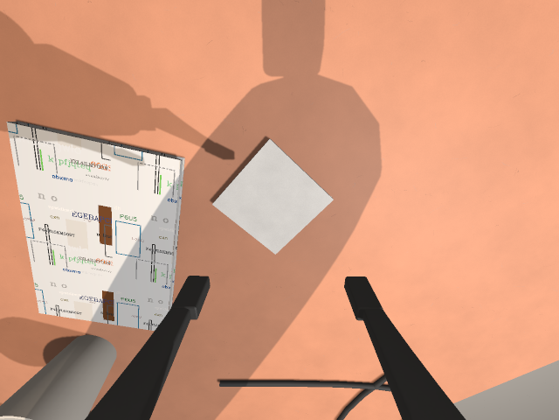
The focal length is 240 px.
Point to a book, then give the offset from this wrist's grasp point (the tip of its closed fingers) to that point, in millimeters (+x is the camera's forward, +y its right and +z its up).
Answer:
(98, 225), offset (110, -169, 20)

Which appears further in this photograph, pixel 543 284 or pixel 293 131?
pixel 543 284

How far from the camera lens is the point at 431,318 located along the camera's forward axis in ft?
0.95

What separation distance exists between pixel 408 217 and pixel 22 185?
356 mm

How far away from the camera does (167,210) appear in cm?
22.4

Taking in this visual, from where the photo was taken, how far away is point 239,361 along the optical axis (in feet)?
1.03

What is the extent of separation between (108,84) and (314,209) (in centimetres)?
20.0

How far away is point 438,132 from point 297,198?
135 mm

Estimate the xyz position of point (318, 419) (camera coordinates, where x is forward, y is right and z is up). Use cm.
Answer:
(36.1, 5.8, -31.0)

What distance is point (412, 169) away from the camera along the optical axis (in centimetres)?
22.4

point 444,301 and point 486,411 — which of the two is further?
point 486,411

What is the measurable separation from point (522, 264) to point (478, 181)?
4.75 inches

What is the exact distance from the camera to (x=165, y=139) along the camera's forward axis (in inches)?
8.34

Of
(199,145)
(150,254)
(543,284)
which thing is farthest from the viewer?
(543,284)

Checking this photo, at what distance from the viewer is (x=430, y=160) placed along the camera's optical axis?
0.727 feet

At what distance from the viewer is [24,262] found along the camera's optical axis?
256 millimetres

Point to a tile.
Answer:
(272, 198)

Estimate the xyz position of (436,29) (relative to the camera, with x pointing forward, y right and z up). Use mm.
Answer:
(185, 119, 137)

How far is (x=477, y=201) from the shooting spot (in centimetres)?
23.7

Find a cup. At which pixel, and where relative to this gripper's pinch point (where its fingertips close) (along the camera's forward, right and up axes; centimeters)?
(64, 383), offset (12.1, -21.0, -13.6)
